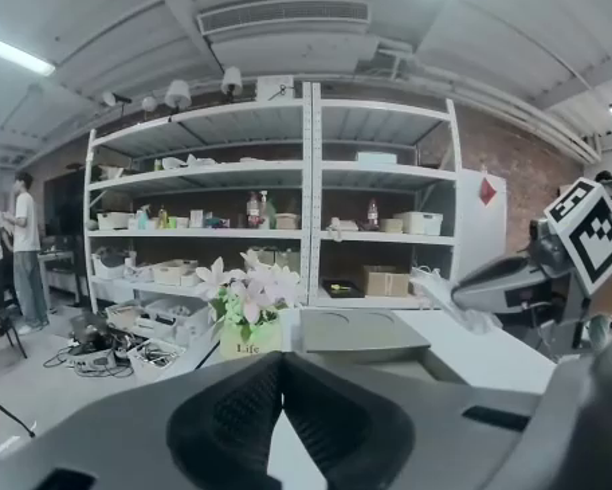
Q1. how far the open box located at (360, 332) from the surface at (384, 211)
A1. 166.0 centimeters

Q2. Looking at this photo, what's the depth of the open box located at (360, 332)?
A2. 37.6 centimeters

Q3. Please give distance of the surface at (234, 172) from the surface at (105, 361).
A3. 166.0 centimeters

